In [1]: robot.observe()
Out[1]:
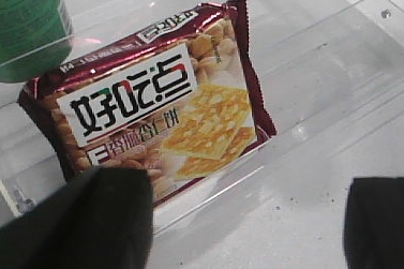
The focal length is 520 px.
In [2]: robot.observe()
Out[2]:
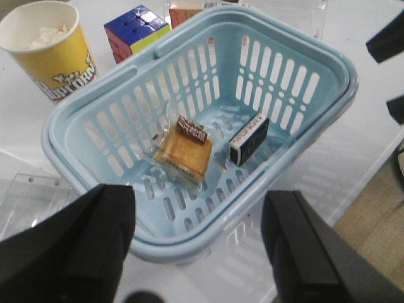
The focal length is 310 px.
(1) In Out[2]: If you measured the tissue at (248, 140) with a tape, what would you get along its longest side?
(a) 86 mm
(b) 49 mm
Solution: a
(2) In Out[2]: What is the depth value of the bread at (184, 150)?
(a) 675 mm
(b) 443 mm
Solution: b
